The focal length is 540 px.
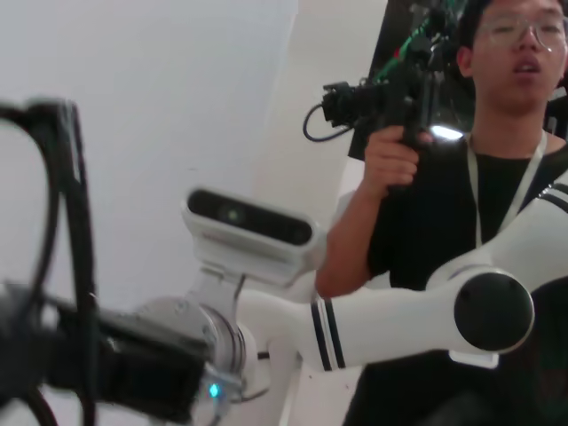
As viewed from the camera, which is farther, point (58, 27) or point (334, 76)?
point (334, 76)

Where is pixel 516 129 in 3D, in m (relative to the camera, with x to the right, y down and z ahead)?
(0.346, -0.125, 0.793)

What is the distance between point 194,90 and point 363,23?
854 millimetres

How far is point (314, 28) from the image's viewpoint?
137.3 cm

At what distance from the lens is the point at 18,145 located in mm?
637

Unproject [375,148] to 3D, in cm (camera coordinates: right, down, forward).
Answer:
(13.2, -9.0, 73.0)

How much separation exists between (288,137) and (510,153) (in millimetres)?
655

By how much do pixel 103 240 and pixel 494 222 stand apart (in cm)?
53.7

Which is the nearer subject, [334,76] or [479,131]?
[479,131]

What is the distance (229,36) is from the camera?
681 mm

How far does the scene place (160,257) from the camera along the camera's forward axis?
2.177 ft

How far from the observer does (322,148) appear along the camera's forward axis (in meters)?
1.37

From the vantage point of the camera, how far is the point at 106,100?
657 millimetres

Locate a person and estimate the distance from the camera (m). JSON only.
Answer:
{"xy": [461, 203], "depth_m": 0.804}

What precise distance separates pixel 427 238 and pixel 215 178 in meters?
0.34

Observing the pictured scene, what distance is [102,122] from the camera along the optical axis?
2.152ft

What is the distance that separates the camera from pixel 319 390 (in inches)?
55.54
